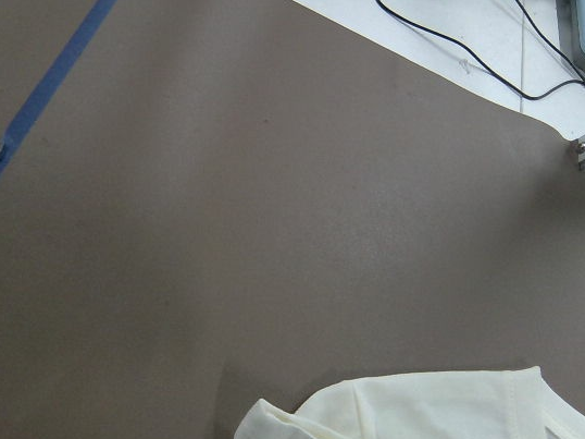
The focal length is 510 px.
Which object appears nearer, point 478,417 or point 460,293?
point 478,417

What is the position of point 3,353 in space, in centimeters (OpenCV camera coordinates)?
(-12.6, 5.9, 21.6)

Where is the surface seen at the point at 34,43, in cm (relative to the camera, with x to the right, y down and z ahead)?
(-14.8, -10.1, 28.5)

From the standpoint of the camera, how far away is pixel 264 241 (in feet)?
0.94

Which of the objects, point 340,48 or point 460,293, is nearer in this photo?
point 460,293

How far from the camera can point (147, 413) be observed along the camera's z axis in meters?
0.23

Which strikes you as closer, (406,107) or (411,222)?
(411,222)

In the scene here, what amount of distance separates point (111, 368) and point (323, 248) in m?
0.13

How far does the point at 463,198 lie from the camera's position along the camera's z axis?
1.174ft

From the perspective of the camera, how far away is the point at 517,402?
303 mm

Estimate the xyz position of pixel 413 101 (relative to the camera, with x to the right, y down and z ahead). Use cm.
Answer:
(9.0, -8.7, 38.1)

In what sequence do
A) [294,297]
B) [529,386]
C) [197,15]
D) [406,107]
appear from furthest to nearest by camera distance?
[406,107], [197,15], [529,386], [294,297]

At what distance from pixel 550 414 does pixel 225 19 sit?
327mm

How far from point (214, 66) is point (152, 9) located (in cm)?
5.5

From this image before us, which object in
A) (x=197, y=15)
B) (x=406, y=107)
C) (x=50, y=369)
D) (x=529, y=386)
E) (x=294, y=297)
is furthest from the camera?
(x=406, y=107)

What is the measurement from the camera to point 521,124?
0.41 meters

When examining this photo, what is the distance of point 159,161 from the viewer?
0.28m

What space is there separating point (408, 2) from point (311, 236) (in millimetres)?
433

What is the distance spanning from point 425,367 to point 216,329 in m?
0.12

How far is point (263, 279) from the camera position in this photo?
27.7 centimetres

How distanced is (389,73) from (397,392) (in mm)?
231

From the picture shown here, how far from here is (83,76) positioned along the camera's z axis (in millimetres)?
288

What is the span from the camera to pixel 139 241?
260 mm
